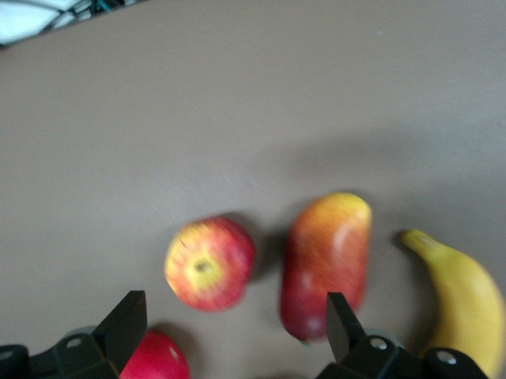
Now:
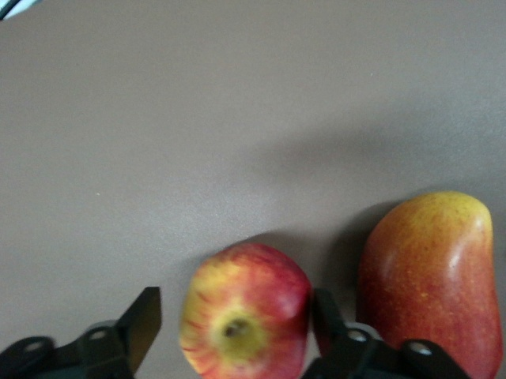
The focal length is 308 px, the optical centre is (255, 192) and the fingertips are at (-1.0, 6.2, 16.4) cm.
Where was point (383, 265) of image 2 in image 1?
[299, 237]
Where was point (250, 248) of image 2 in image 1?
[218, 219]
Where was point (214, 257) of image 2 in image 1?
[193, 223]
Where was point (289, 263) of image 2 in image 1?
[243, 232]
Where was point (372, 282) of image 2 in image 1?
[292, 248]
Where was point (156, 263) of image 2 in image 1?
[149, 226]
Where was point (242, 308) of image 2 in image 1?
[208, 255]
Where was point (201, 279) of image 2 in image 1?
[183, 235]
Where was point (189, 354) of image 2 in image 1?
[172, 282]
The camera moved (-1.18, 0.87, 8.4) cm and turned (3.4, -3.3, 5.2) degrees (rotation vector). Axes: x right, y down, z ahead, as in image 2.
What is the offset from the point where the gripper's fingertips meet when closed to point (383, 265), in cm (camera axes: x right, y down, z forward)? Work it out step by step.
Same point in image 1: (299, 237)
Lens distortion: small
Corrected for the turn = (299, 237) rotated by (-3.4, 3.3, -5.2) degrees = (323, 251)
Parallax in x = 323 - 383 = -60 px
Pixels from centre = 323 - 255 = 68 px
Depth = (focal length × move right - pixels from centre × move ahead) / parallax = (308 × (-1.18) - 68 × 8.4) / (-60) = (-363.44 - 571.2) / (-60) = -934.64 / (-60) = 15.6 cm
Right of the camera = (x - centre x) × depth / focal length = (383 - 255) × 15.6 / 308 = 6.5 cm
Down from the camera = (y - centre y) × depth / focal length = (265 - 192) × 15.6 / 308 = 3.7 cm
Offset = (right, down, depth) - fingertips = (6.5, 3.7, 15.6) - (-1.0, 6.2, 16.4) = (7.5, -2.5, -0.8) cm
Is that point where the fingertips would close? no
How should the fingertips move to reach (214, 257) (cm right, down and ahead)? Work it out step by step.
Same point in image 1: (193, 223)
Lens distortion: small
Corrected for the turn = (193, 223) rotated by (-3.4, 3.3, -5.2) degrees = (215, 246)
Parallax in y = 246 - 257 = -11 px
Pixels from centre = 246 - 192 = 54 px
Depth = (focal length × move down - pixels from centre × move ahead) / parallax = (308 × 0.87 - 54 × 8.4) / (-11) = (267.96 - 453.6) / (-11) = -185.64 / (-11) = 16.9 cm
Right of the camera = (x - centre x) × depth / focal length = (214 - 255) × 16.9 / 308 = -2.2 cm
Down from the camera = (y - centre y) × depth / focal length = (257 - 192) × 16.9 / 308 = 3.6 cm
Offset = (right, down, depth) - fingertips = (-2.2, 3.6, 16.9) - (-1.0, 6.2, 16.4) = (-1.2, -2.6, 0.5) cm
Is that point where the fingertips would close? no
